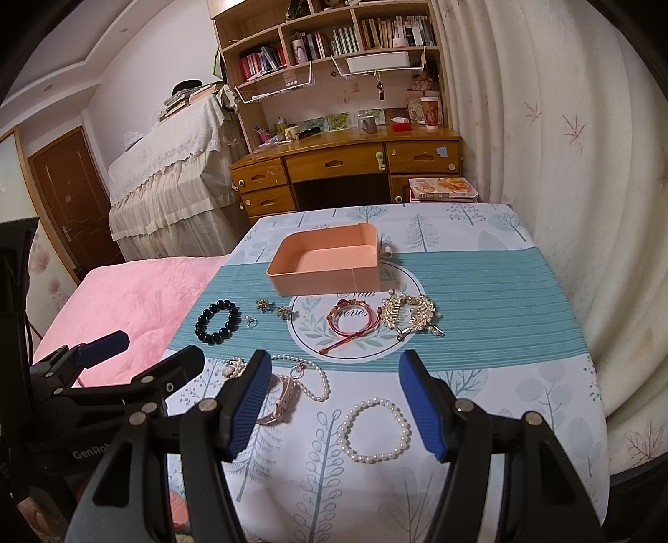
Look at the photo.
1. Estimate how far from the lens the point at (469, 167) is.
36.0 inches.
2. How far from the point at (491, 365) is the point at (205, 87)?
70.7 inches.
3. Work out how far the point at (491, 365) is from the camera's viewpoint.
10.0 inches.
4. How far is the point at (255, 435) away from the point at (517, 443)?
11.0 inches.
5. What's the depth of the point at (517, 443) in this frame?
2.3 inches.
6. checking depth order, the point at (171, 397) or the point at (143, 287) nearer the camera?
The point at (171, 397).
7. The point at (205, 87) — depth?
40.6 inches.
